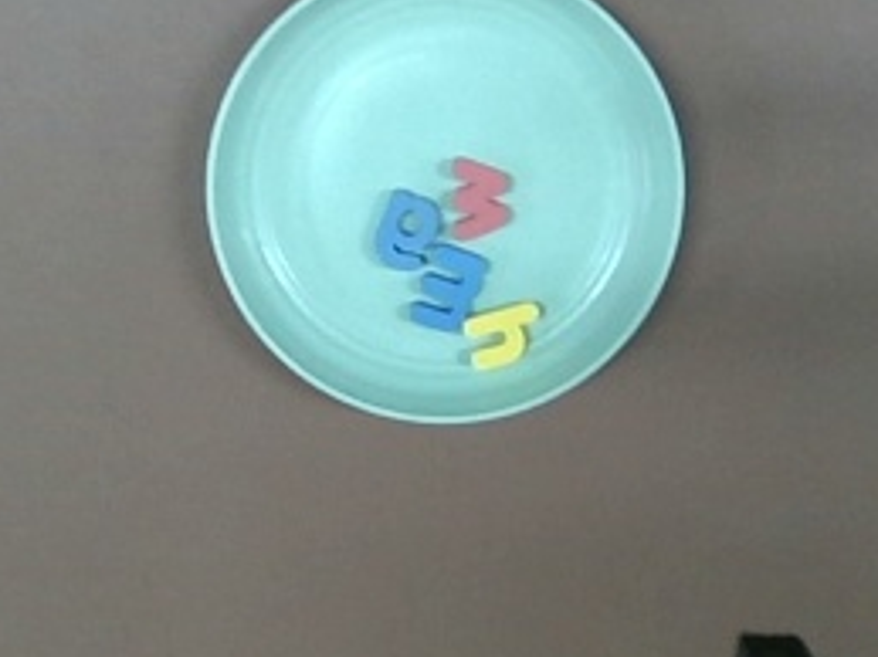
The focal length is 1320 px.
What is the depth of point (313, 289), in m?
0.572
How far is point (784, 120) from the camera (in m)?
0.574
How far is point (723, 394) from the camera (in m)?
0.593
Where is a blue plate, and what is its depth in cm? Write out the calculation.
Pixel: (442, 154)
Opposite edges: (208, 187), (683, 187)
Apparent size = 683 - 208 = 475 px
Actual size: about 19.9 cm
Depth = focal length * actual size / apparent size = 1320 * 19.9 / 475 = 55.3 cm
